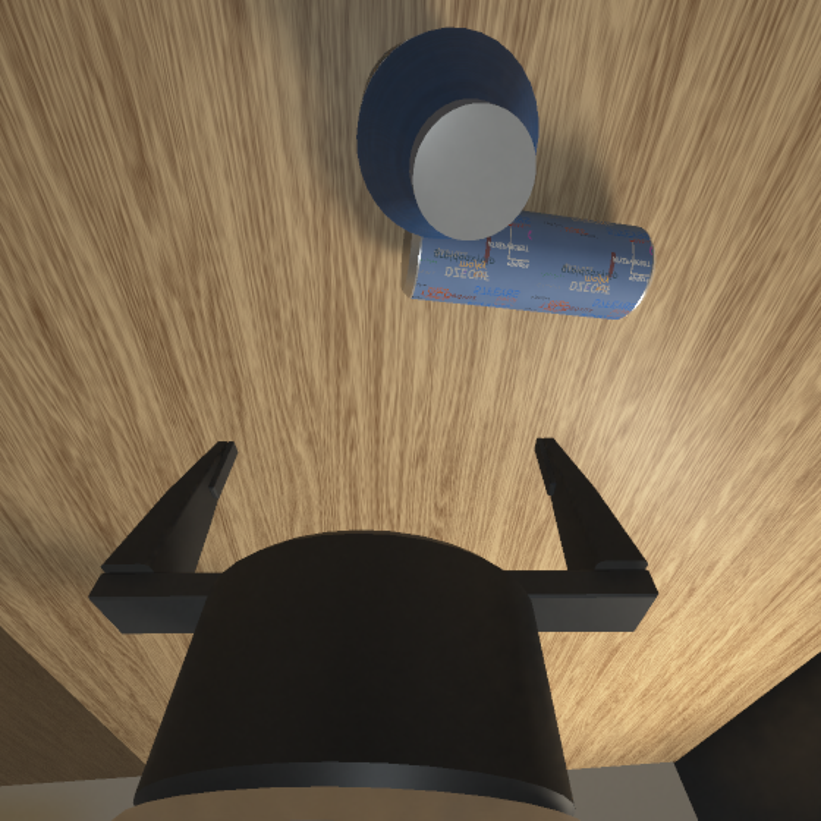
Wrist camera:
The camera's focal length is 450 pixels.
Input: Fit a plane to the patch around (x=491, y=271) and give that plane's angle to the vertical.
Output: ~87°
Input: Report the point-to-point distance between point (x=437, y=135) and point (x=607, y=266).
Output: ~166 millimetres
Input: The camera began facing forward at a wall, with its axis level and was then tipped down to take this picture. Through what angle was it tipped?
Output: ~52°
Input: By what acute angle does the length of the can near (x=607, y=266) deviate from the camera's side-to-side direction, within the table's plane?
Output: ~8°
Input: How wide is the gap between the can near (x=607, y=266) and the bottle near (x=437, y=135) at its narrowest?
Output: ~5 millimetres
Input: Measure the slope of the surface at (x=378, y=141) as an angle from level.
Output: ~62°
